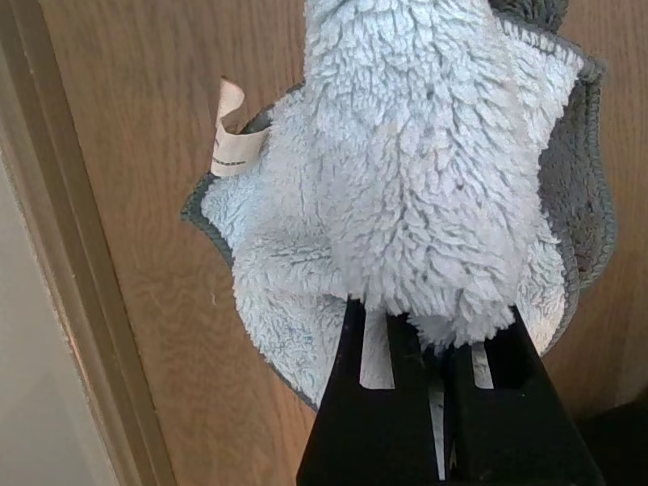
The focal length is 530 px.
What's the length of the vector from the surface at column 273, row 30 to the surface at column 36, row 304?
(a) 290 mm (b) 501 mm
a
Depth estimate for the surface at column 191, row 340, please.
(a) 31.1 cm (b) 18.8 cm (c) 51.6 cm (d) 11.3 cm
c
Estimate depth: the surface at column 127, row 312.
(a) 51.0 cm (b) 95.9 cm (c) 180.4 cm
a
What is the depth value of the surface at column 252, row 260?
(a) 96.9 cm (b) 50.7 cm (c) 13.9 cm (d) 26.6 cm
c
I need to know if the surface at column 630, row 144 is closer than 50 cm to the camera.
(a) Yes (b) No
a
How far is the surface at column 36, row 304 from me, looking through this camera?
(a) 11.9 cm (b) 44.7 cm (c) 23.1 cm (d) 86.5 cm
b
